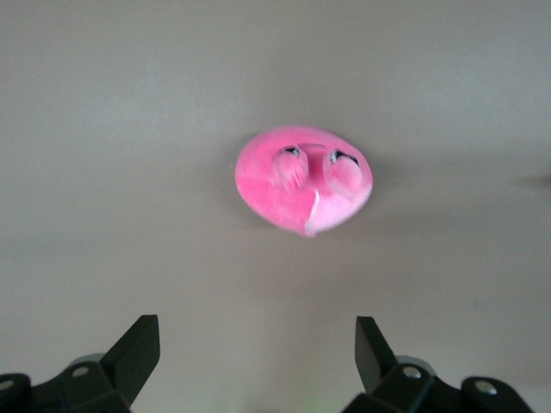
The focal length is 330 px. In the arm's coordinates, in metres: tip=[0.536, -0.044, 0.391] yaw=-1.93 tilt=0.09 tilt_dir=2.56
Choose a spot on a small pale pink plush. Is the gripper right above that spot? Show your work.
Small pale pink plush: at (303, 178)
Where the gripper would land: (275, 216)
Offset right in the picture ≈ 0.036 m
Offset up in the picture ≈ 0.056 m
Picture right, in the arm's axes = (cos(yaw), sin(yaw)) = (cos(-1.93), sin(-1.93)) = (-0.352, -0.936)
Picture up, in the arm's axes = (-sin(yaw), cos(yaw)) = (0.936, -0.352)
Move = offset right × picture right + offset up × picture up = 0.036 × (-0.352, -0.936) + 0.056 × (0.936, -0.352) = (0.040, -0.053) m
Goal = tip + move = (0.536, -0.044) + (0.040, -0.053) = (0.576, -0.097) m
Distance to move = √(0.040² + (-0.053)²) = 0.066 m
Lined up (within 0.02 m)? 0.066 ≥ 0.02, so no
